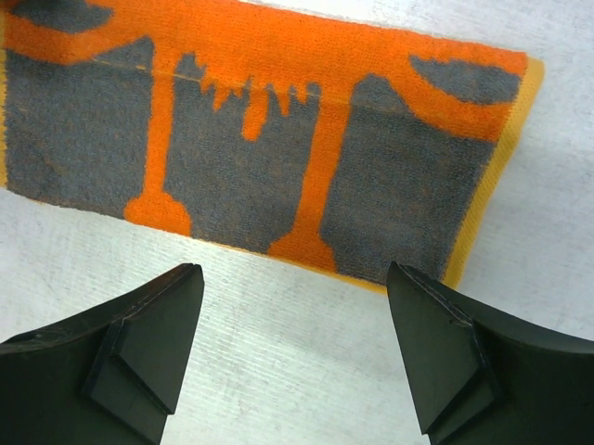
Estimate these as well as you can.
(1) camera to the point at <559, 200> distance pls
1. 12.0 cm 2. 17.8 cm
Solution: 2
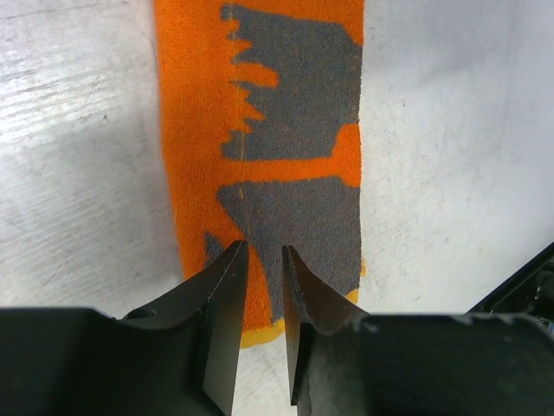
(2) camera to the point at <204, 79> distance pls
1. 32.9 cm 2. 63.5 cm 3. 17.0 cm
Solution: 3
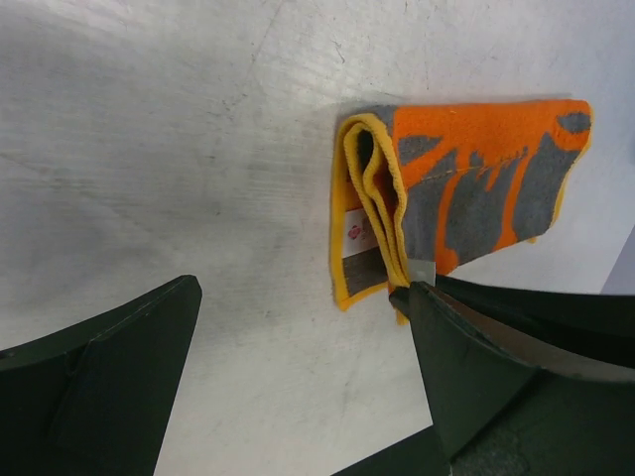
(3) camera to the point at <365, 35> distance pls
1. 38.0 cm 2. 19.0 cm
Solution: 2
